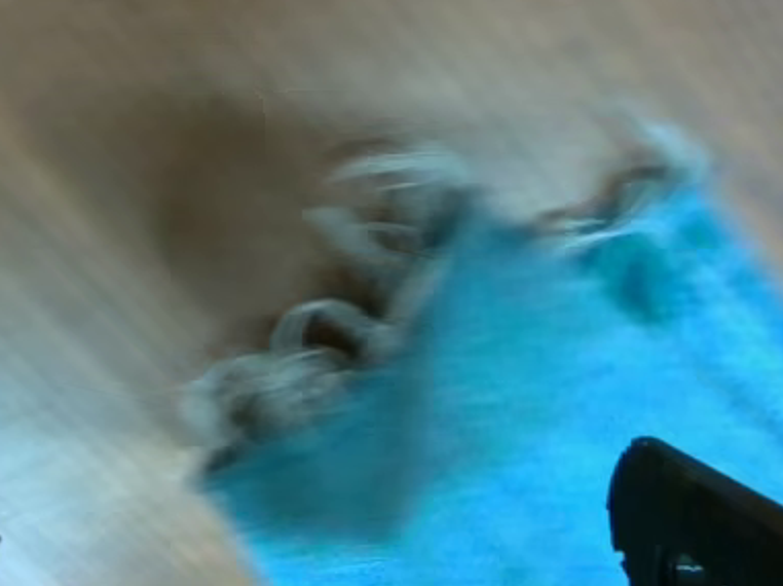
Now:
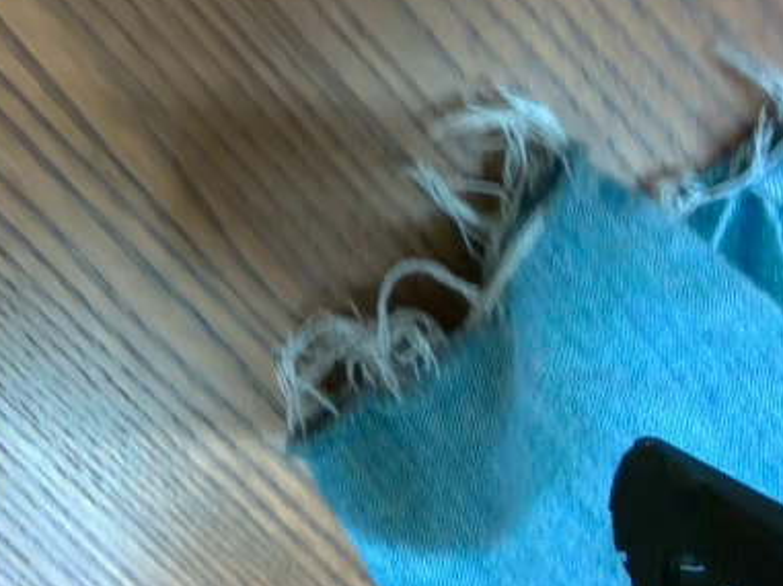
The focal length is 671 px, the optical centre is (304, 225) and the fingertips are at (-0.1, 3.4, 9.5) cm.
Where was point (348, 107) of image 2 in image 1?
[249, 150]
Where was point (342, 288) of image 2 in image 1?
[246, 324]
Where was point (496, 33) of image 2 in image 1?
[394, 82]
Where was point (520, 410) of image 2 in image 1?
[419, 444]
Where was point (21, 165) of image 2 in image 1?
out of view
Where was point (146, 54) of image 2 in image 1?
[67, 97]
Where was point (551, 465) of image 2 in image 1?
[443, 496]
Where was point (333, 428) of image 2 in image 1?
[243, 460]
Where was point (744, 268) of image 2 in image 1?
[629, 304]
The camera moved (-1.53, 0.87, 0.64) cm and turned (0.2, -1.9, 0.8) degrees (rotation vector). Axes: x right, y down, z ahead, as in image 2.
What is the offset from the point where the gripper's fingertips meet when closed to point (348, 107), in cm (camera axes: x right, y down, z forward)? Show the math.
In image 1: (249, 150)
Lens distortion: small
Corrected for the turn = (249, 150) rotated by (-0.2, 1.9, -0.8) degrees = (270, 153)
Parallax in x = 270 − 348 = -78 px
Pixels from centre = 270 − 304 = -34 px
Depth = (focal length × move right − pixels from centre × move ahead) / parallax = (671 × (-1.53) − (-34) × 0.64) / (-78) = (-1026.63 − (-21.76)) / (-78) = -1004.87 / (-78) = 12.9 cm
Right of the camera = (x − centre x) × depth / focal length = (348 − 304) × 12.9 / 671 = 0.8 cm
Down from the camera = (y − centre y) × depth / focal length = (107 − 225) × 12.9 / 671 = -2.3 cm
From the fingertips = (right, down, depth) − fingertips = (0.8, -2.3, 12.9) − (-0.1, 3.4, 9.5) = (0.9, -5.7, 3.4) cm
Between the fingers? no
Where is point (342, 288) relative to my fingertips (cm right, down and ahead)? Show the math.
In image 1: (246, 324)
Lens distortion: small
Corrected for the turn = (246, 324) rotated by (-0.2, 1.9, -0.8) degrees = (270, 327)
Parallax in x = 270 − 342 = -72 px
Pixels from centre = 270 − 304 = -34 px
Depth = (focal length × move right − pixels from centre × move ahead) / parallax = (671 × (-1.53) − (-34) × 0.64) / (-72) = (-1026.63 − (-21.76)) / (-72) = -1004.87 / (-72) = 14.0 cm
Right of the camera = (x − centre x) × depth / focal length = (342 − 304) × 14.0 / 671 = 0.8 cm
Down from the camera = (y − centre y) × depth / focal length = (288 − 225) × 14.0 / 671 = 1.3 cm
From the fingertips = (right, down, depth) − fingertips = (0.8, 1.3, 14.0) − (-0.1, 3.4, 9.5) = (0.9, -2.1, 4.5) cm
Between the fingers? no
